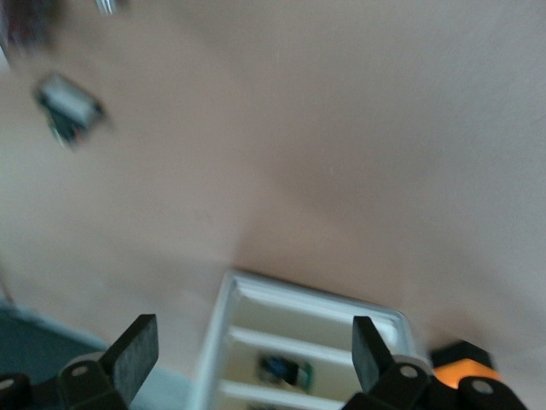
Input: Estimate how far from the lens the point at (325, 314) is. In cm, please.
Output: 50.4 centimetres
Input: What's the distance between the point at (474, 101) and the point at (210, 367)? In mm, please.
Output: 394 millimetres
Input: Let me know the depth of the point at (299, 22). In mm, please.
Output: 261 millimetres
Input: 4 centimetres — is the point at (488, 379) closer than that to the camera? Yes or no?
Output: no
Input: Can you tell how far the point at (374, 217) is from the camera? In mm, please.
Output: 393 millimetres
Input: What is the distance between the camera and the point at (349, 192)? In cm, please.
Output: 37.1 centimetres
